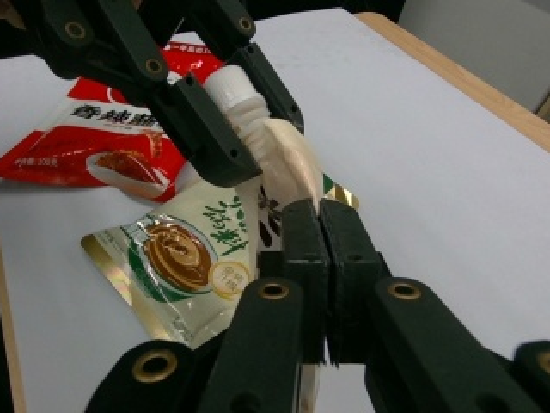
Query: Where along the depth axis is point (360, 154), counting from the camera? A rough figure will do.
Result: Roughly 36 cm.
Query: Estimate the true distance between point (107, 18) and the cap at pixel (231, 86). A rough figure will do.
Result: Roughly 4 cm.
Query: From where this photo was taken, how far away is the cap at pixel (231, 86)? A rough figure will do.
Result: Roughly 12 cm.
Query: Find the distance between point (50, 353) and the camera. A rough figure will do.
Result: Roughly 23 cm.
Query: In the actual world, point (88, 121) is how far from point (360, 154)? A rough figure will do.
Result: Roughly 26 cm.
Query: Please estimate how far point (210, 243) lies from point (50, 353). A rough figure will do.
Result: Roughly 12 cm.
